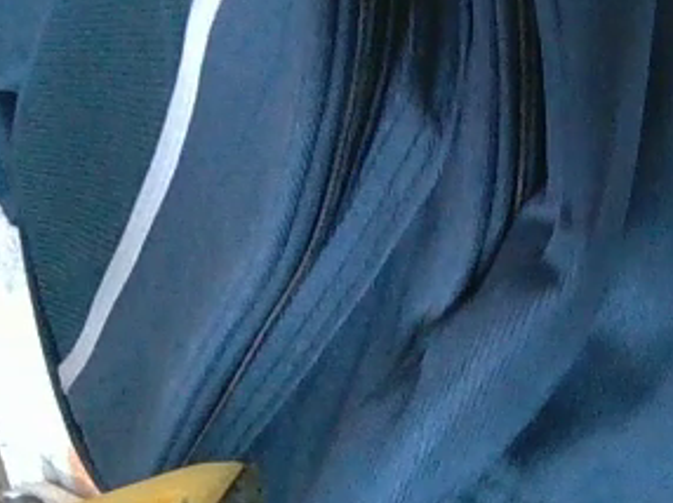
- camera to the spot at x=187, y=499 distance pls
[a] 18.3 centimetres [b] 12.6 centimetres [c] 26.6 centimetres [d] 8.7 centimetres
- [d] 8.7 centimetres
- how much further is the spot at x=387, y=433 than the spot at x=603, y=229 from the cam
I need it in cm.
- 2.0 centimetres
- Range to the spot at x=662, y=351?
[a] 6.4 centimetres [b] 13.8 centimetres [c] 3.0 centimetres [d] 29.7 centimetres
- [b] 13.8 centimetres
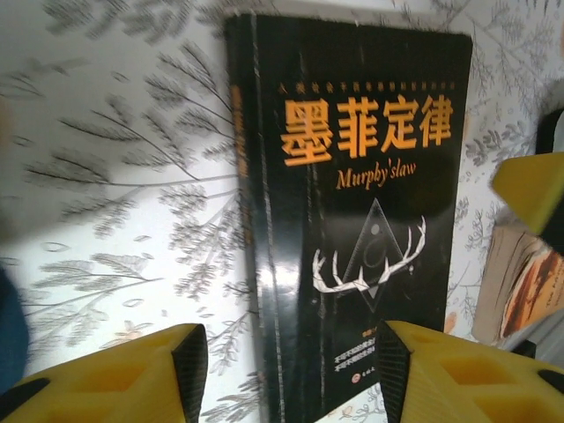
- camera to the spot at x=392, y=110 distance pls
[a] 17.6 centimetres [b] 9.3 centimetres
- [a] 17.6 centimetres
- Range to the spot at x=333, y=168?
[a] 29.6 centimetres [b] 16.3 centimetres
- [b] 16.3 centimetres
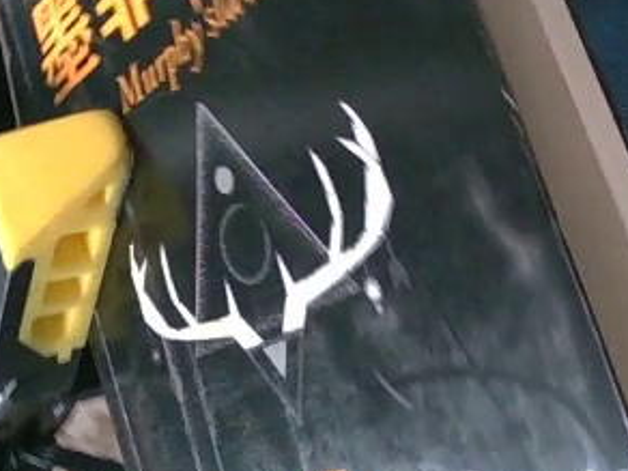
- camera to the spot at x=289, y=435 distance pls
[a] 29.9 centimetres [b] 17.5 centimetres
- [b] 17.5 centimetres
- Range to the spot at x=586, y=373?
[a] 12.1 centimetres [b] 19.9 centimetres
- [a] 12.1 centimetres
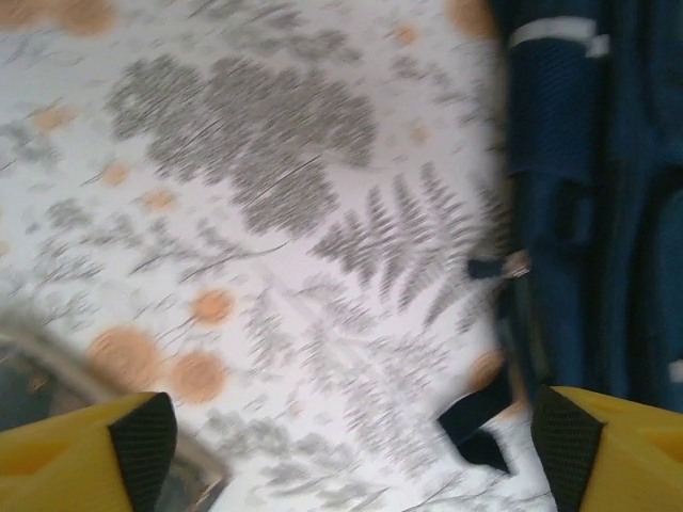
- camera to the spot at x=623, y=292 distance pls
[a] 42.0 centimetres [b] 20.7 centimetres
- [b] 20.7 centimetres
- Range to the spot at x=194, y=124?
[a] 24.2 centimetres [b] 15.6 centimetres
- [a] 24.2 centimetres
